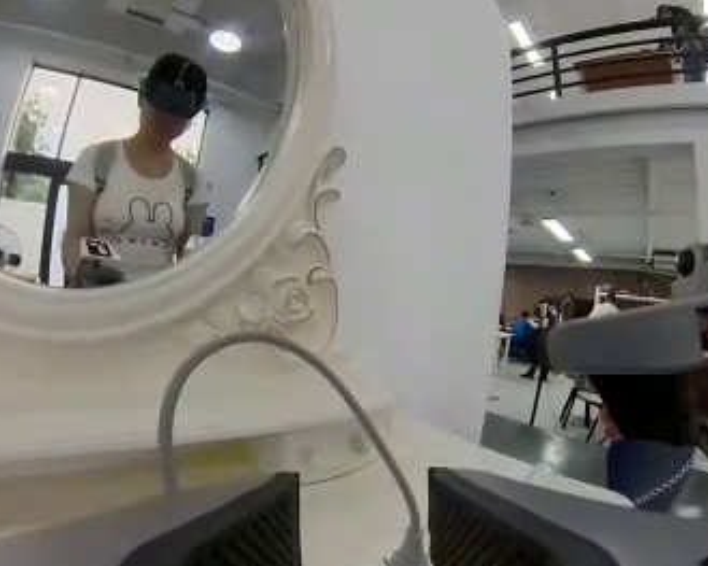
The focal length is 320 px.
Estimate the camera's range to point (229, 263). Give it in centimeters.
Around 35.1 centimeters.

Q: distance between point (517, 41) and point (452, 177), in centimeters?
Around 495.4 centimeters.

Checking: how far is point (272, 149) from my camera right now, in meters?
Around 0.412 meters.

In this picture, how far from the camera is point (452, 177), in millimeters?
Around 706 millimeters.

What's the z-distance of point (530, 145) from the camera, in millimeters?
Around 2759 millimeters.

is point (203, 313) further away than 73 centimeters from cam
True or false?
False.

